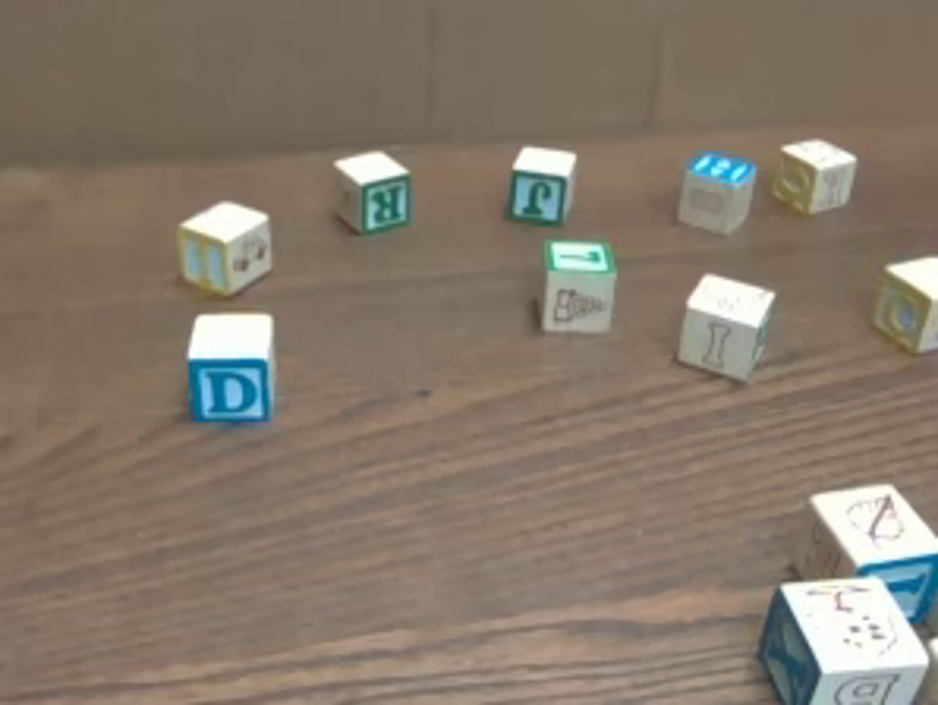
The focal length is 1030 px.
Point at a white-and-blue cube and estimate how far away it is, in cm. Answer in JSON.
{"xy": [234, 398], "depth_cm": 38.5}
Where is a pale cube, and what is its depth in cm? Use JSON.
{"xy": [731, 310], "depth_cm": 41.8}
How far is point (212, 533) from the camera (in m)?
0.339
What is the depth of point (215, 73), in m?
0.593
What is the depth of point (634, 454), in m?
0.384
